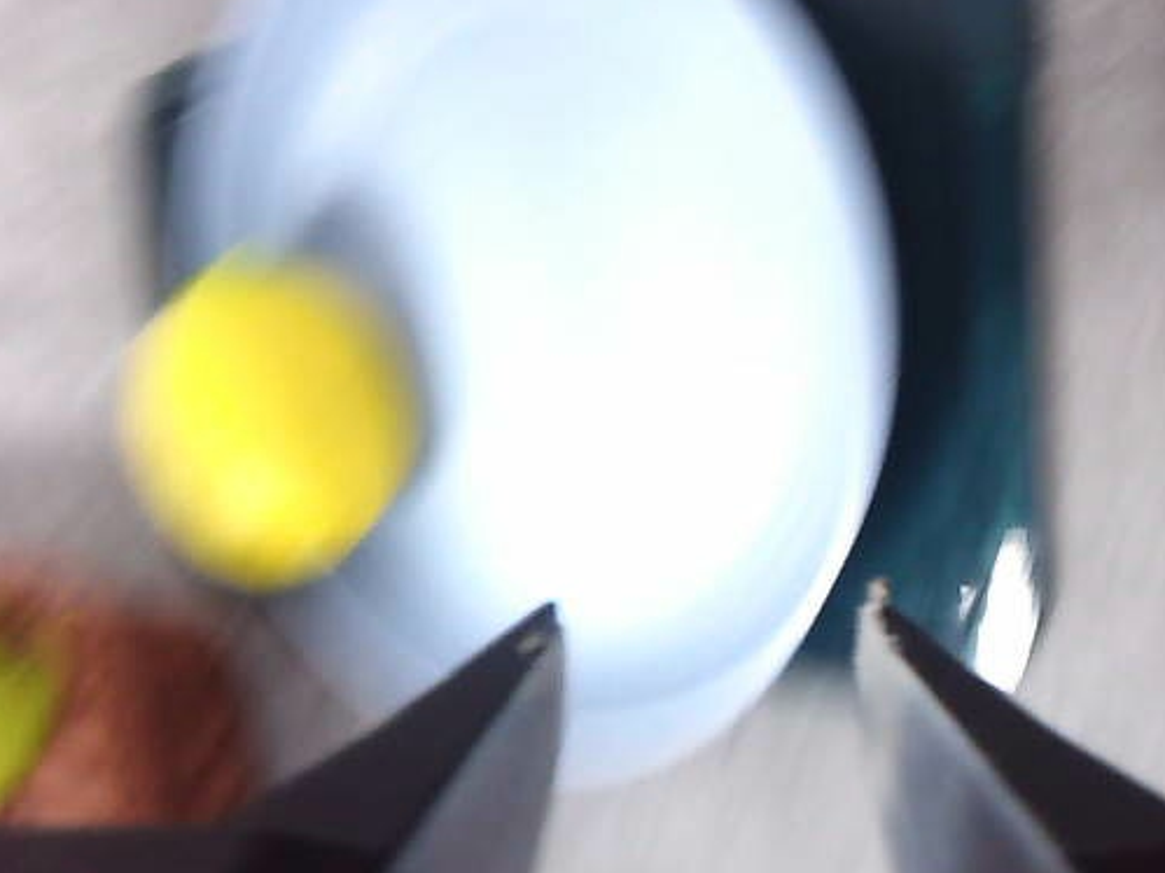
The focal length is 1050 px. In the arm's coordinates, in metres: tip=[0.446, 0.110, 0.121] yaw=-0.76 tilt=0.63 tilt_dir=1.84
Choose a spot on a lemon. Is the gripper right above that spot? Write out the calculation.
Lemon: at (267, 404)
Going straight down, the gripper lands at: (981, 554)
Gap right in the picture ≈ -0.148 m
Gap up in the picture ≈ 0.025 m
Picture right, in the arm's axes = (cos(yaw), sin(yaw)) = (cos(-0.76), sin(-0.76)) = (0.725, -0.689)
Picture up, in the arm's axes = (-sin(yaw), cos(yaw)) = (0.689, 0.725)
Move = gap right × picture right + gap up × picture up = -0.148 × (0.725, -0.689) + 0.025 × (0.689, 0.725) = (-0.090, 0.120) m
Goal = tip + move = (0.446, 0.110) + (-0.090, 0.120) = (0.356, 0.230) m
Distance to move = √((-0.090)² + 0.120²) = 0.150 m
Lined up (within 0.02 m)? 0.150 ≥ 0.02, so no
